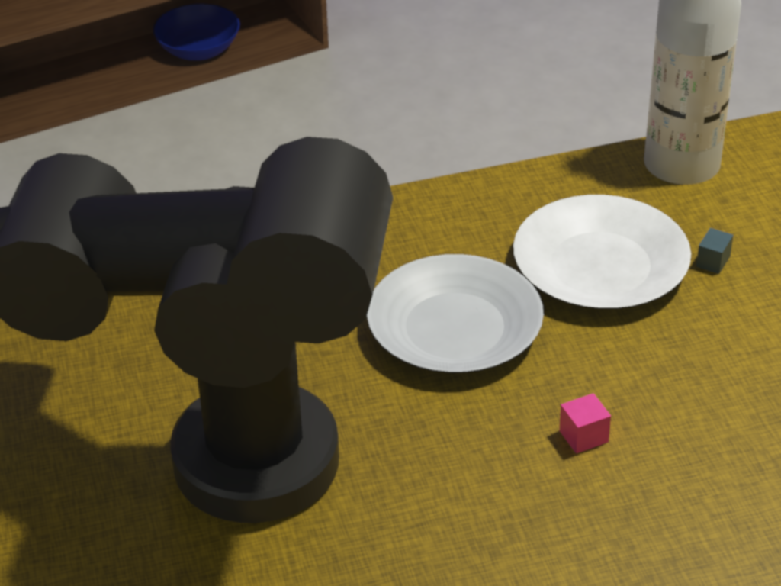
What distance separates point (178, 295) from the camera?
127.1 cm

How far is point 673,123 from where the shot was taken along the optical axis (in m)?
1.692

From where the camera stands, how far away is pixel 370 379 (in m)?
1.536

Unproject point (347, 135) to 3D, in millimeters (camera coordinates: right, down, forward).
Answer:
(-69, -253, 2833)

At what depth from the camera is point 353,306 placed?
4.119 ft

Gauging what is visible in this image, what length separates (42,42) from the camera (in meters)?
2.966

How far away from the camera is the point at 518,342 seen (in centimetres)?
154.4

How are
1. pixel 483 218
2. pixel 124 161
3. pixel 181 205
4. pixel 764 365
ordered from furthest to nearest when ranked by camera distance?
pixel 124 161 > pixel 483 218 > pixel 764 365 > pixel 181 205

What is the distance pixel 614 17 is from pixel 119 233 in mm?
1888

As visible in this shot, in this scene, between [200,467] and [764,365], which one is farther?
[764,365]

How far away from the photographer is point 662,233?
5.431ft

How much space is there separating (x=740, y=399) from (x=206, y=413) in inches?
18.13

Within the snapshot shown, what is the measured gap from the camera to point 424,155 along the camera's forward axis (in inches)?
109.79

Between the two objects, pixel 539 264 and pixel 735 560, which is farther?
pixel 539 264

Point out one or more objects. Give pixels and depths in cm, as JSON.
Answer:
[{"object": "plate", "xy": [455, 313], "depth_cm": 159.3}]

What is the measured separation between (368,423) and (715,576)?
0.320 m

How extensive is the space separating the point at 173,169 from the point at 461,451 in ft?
4.608

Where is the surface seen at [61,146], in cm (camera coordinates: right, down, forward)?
(-52.8, -23.4, 282.4)
